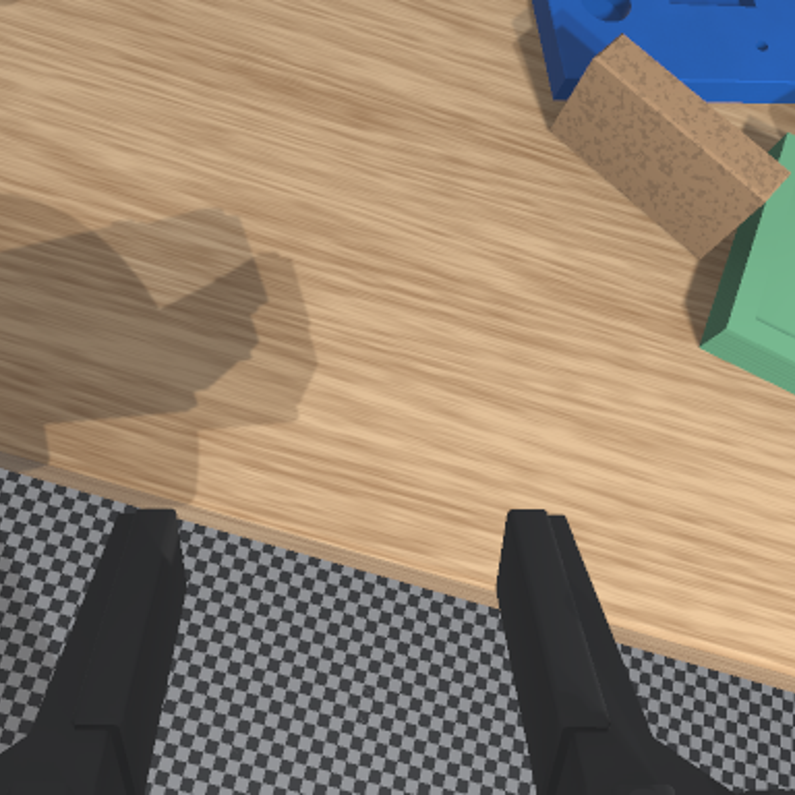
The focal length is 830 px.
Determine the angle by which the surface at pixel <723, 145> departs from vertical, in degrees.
89
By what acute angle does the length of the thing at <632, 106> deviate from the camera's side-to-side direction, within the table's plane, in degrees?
42
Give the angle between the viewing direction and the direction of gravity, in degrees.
23
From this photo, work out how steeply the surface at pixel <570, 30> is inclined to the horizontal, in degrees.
0
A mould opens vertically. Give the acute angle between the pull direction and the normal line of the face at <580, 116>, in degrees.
90
